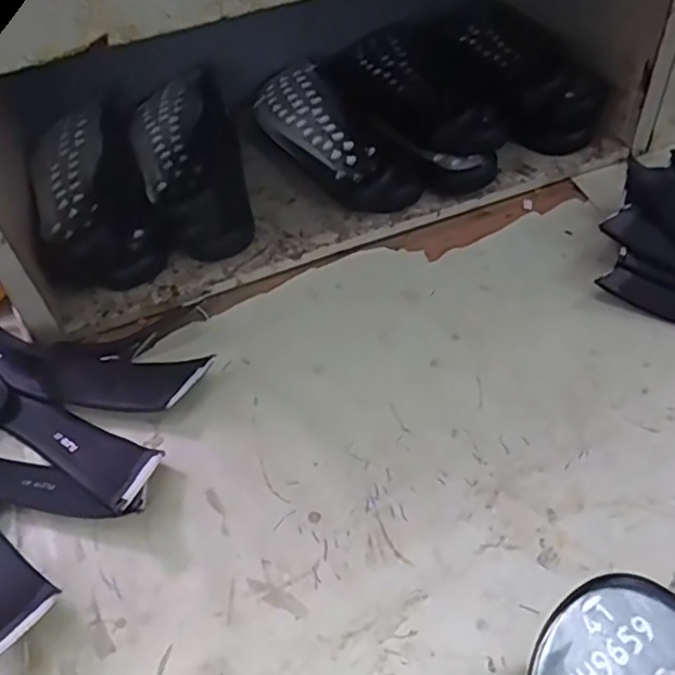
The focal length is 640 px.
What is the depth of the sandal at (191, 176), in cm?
60.2
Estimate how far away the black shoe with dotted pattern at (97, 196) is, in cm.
57.8
